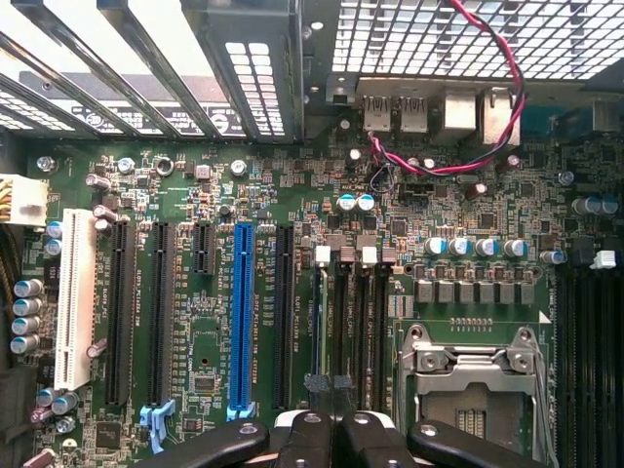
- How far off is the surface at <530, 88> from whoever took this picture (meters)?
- 0.171 m
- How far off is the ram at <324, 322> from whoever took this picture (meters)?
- 0.191 m
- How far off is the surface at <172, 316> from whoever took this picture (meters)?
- 0.196 m
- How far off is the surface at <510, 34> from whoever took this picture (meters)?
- 0.133 m
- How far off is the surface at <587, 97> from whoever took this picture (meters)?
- 0.178 m
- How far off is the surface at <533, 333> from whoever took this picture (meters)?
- 0.197 m
